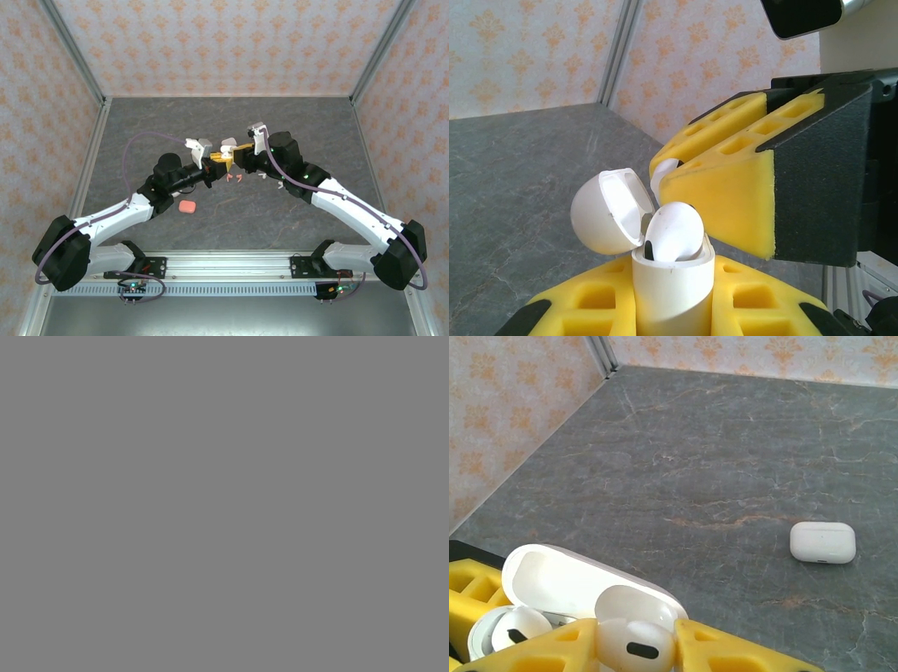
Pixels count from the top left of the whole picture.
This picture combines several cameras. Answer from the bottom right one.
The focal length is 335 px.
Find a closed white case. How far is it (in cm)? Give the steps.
Location: (821, 542)
Edge pixels: (822, 522), (822, 563)
Size in the image = 563 − 522 = 41 px
Physical size ≈ 4.3 cm
Distance from the camera = focal length × physical size ÷ size in the image = 335 × 4.3 ÷ 41 = 35.1 cm
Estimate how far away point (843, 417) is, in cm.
44.8
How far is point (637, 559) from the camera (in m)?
0.426
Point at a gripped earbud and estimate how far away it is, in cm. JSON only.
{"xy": [632, 652], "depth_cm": 8.2}
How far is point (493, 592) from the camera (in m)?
0.122
